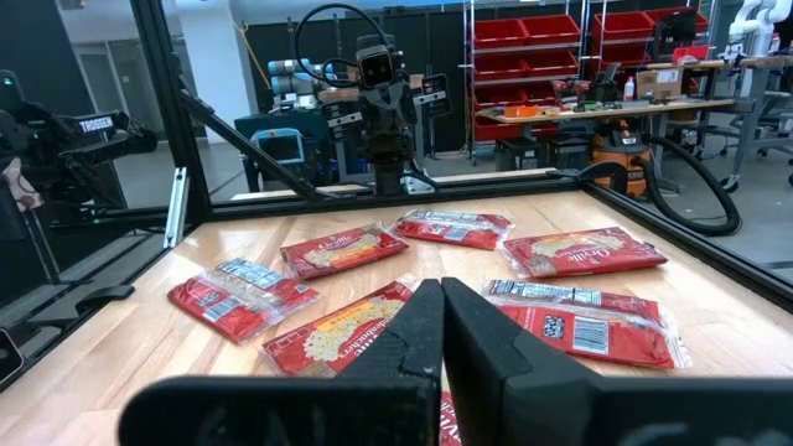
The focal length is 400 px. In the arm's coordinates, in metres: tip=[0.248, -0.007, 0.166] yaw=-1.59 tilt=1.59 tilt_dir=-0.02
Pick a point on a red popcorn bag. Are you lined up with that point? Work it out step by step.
Red popcorn bag: pixel (596, 252)
Spot straight below the gripper: below the image
Error right in the image: about 0.211 m
Error up in the image: about 0.343 m
Image right, in the arm's axes = (cos(yaw), sin(yaw)) = (cos(-1.59), sin(-1.59)) = (-0.019, -1.000)
Image up, in the arm's axes = (-sin(yaw), cos(yaw)) = (1.000, -0.019)
Move = error right * image right + error up * image up = 0.211 * (-0.019, -1.000) + 0.343 * (1.000, -0.019) = (0.339, -0.218) m
Goal = tip + move = (0.248, -0.007) + (0.339, -0.218) = (0.587, -0.225) m
Length of the move = sqrt(0.339^2 + (-0.218)^2) = 0.403 m
Lined up (within 0.02 m)? 0.403 >= 0.02, so no
